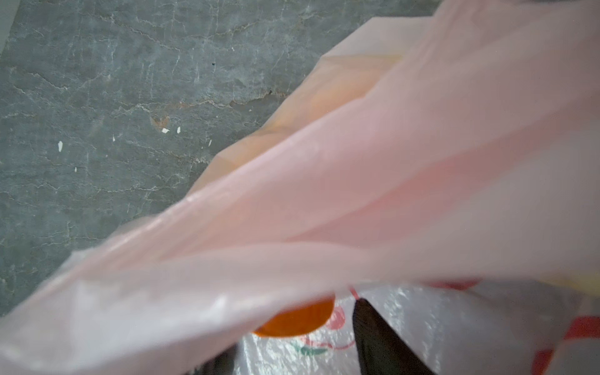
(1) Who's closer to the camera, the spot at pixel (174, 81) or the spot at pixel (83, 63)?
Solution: the spot at pixel (174, 81)
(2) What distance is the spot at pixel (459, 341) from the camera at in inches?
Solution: 4.9 inches
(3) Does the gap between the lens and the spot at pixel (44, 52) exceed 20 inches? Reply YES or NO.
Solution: NO
